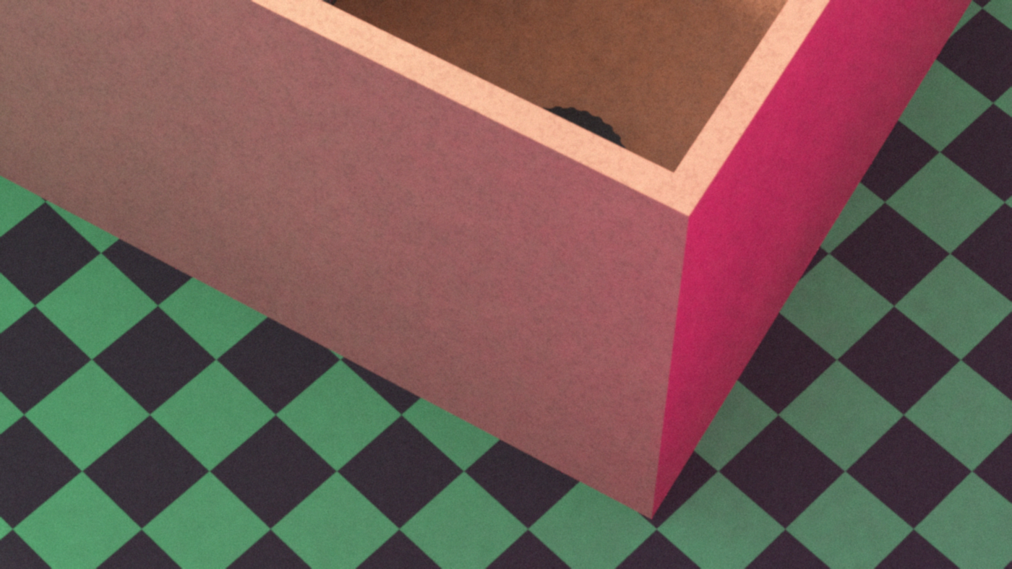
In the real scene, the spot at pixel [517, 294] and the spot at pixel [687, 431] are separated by 0.084 meters, point to point.
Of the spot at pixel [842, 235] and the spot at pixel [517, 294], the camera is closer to the spot at pixel [517, 294].
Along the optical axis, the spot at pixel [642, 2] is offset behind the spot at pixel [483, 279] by 0.155 meters.
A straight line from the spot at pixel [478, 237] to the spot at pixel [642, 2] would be 0.197 meters long.
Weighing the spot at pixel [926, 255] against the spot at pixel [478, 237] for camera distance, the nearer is the spot at pixel [478, 237].
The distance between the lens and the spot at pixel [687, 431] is 0.772 meters.
